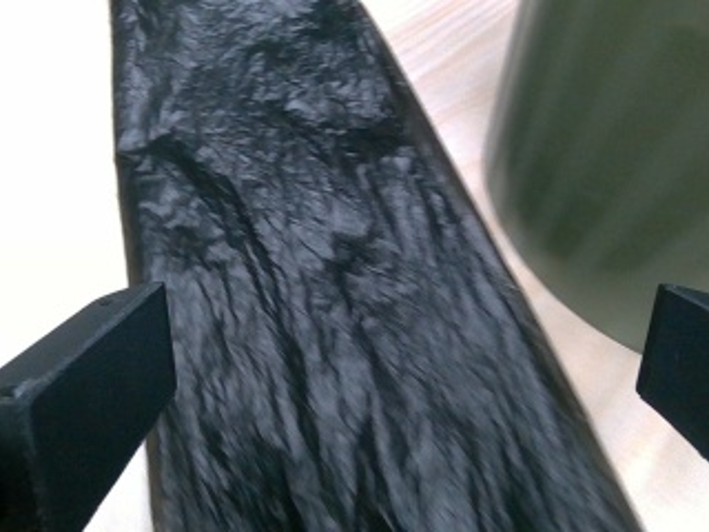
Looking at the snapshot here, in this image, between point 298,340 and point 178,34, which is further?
point 178,34

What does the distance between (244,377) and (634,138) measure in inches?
4.98

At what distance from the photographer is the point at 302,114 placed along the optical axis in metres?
0.210

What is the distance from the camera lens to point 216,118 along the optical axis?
20.5cm

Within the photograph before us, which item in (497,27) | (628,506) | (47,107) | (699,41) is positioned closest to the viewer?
(699,41)

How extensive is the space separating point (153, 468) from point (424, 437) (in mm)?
79

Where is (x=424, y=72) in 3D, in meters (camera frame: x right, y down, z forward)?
(0.034, -0.094, 0.231)

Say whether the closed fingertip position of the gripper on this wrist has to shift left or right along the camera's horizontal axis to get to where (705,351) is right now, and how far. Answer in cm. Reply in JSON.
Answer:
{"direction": "right", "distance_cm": 4.5}

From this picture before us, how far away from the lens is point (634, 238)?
12.7 centimetres

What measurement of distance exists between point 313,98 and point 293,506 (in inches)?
6.43

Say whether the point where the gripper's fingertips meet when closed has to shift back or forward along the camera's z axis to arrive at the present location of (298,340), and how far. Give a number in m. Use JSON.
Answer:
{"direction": "forward", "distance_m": 0.046}

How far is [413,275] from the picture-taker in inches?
6.84

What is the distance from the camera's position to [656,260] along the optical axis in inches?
4.97

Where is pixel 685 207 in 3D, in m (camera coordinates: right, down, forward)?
(0.077, -0.014, 0.110)

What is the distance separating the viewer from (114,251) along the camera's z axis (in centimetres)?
17.3

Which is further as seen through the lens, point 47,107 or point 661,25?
point 47,107

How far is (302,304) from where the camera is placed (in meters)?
0.166

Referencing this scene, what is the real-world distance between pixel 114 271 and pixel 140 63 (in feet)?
0.364

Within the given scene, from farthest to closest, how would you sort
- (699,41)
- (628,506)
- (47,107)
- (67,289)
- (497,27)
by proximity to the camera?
(497,27) → (47,107) → (67,289) → (628,506) → (699,41)

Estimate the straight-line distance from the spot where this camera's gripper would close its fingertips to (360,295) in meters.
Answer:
0.056

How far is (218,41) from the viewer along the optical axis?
22.8 cm

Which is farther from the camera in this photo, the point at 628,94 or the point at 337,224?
the point at 337,224

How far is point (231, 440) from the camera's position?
143mm

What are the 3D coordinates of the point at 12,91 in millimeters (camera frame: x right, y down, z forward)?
(-151, -77, 213)

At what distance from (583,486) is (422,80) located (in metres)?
0.180

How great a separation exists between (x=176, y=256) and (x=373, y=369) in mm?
81

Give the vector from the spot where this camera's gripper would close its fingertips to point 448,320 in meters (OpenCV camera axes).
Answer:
(0.021, 0.011, 0.052)
